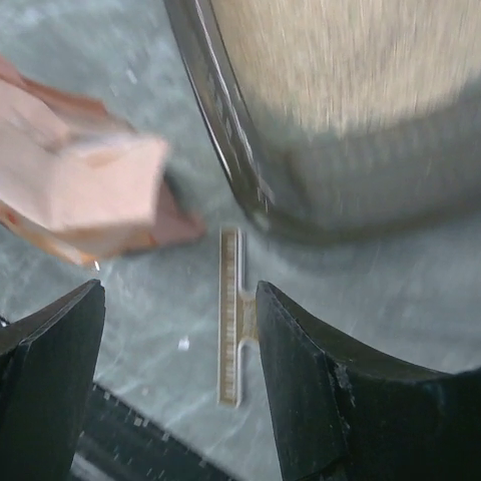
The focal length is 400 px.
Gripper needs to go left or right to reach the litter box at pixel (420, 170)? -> right
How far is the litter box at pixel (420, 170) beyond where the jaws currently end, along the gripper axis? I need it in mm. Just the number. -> 107
